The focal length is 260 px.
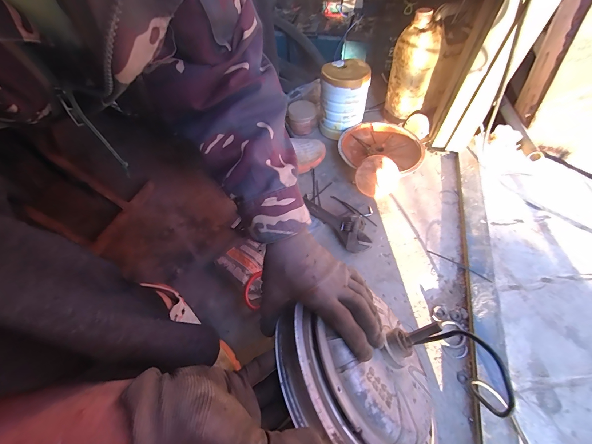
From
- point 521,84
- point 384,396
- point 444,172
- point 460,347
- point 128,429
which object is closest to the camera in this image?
point 128,429

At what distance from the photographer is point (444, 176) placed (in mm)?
692

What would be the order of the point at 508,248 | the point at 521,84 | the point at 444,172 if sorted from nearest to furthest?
the point at 508,248 < the point at 444,172 < the point at 521,84

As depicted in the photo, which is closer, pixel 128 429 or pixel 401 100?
pixel 128 429

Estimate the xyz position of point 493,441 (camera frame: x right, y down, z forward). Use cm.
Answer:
(28.3, 31.5, 37.9)

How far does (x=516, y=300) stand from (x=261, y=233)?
0.54m

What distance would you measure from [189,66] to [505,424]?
25.19 inches

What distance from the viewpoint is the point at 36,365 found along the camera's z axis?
0.591ft

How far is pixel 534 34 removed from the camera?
451 millimetres

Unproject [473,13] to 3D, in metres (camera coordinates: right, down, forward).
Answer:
(0.419, -0.493, 0.625)

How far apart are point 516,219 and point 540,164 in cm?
24.2

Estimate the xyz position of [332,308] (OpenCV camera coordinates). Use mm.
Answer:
(40, 96, 293)

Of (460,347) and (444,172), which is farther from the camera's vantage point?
(444,172)

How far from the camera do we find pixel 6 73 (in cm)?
16.6

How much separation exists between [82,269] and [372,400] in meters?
0.30

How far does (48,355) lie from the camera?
0.18 metres

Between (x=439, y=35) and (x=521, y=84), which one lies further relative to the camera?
(x=521, y=84)

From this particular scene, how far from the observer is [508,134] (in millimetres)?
753

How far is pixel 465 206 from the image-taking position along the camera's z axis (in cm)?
62.5

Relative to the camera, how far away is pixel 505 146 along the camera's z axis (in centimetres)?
76.5

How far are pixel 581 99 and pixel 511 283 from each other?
1.876 ft

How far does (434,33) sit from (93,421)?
0.86 metres

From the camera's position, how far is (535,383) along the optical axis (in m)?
0.45
